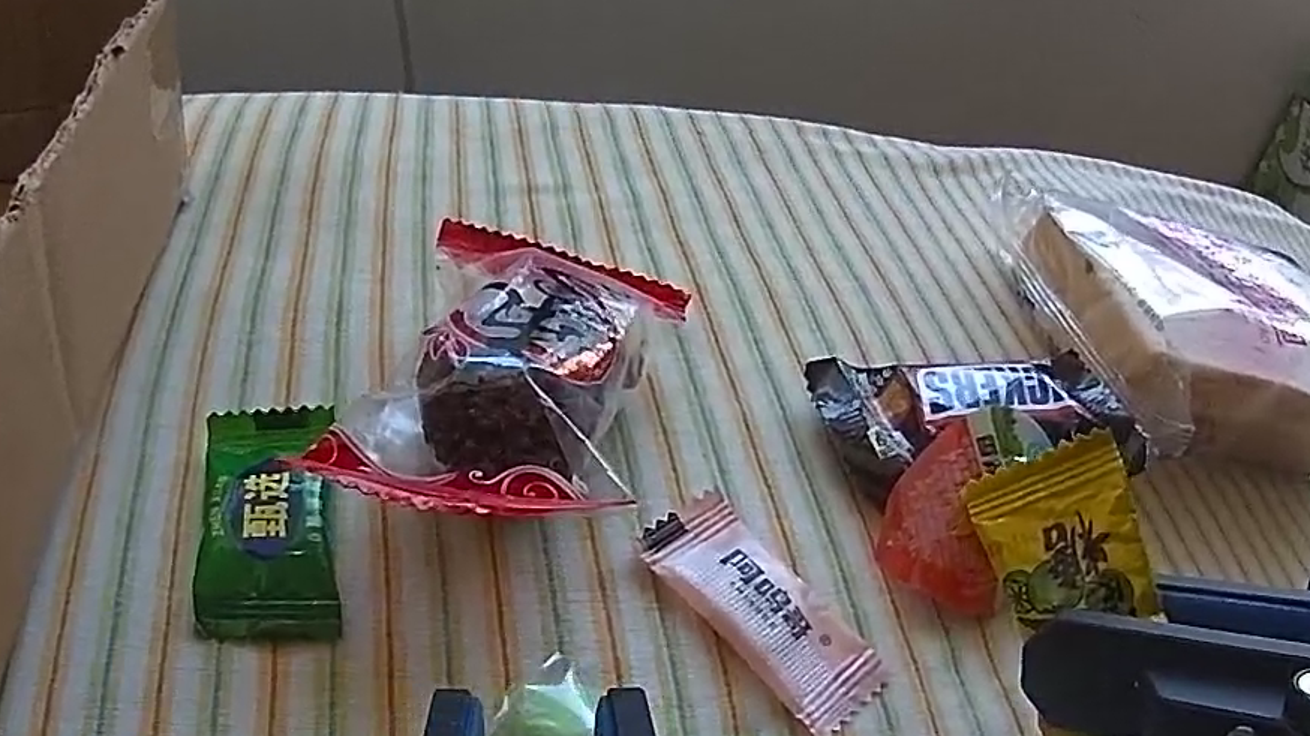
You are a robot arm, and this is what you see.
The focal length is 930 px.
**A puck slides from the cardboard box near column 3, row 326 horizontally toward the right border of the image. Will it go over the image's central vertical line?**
Yes.

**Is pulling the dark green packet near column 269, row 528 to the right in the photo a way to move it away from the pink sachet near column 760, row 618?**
No.

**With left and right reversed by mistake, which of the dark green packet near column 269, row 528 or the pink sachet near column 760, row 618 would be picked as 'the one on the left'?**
The pink sachet.

